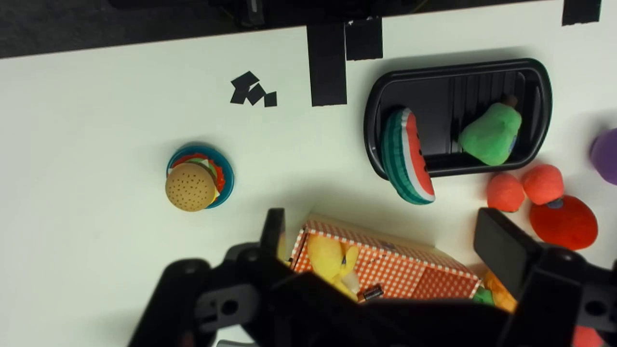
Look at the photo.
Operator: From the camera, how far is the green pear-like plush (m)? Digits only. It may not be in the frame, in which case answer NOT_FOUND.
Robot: 0.463
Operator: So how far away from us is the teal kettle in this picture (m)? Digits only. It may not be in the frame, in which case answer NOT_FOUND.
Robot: NOT_FOUND
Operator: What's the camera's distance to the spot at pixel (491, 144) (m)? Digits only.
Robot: 0.464
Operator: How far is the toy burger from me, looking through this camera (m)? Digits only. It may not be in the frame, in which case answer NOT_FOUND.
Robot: 0.468
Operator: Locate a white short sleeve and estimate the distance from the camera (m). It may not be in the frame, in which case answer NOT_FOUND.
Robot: NOT_FOUND
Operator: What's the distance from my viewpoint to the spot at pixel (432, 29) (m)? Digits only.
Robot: 0.470
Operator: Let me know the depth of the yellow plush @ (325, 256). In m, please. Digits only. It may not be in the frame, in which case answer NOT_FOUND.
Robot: 0.515
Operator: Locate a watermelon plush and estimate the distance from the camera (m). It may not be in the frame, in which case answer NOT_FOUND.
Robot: (409, 156), 0.452 m
